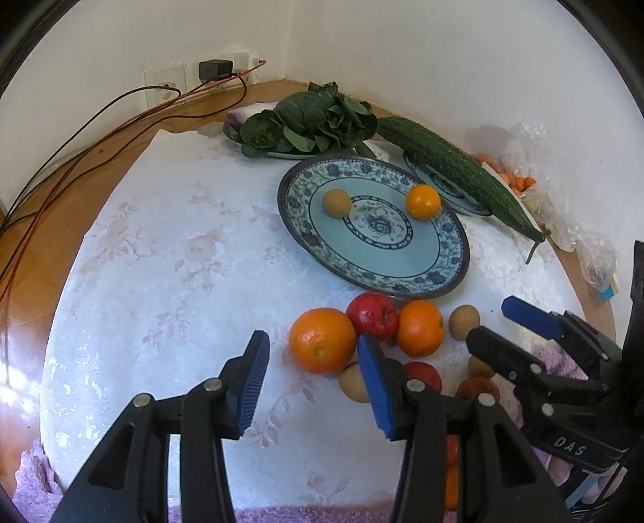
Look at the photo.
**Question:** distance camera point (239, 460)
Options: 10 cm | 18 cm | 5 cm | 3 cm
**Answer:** 10 cm

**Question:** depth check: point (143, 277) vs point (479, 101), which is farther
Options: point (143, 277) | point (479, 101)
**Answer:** point (479, 101)

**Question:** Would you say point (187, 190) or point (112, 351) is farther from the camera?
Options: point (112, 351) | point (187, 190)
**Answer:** point (187, 190)

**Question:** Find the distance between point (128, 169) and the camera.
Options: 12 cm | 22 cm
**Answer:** 22 cm

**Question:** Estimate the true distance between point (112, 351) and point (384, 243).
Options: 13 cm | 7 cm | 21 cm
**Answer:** 21 cm

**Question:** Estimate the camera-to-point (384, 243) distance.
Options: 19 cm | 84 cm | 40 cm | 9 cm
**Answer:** 19 cm

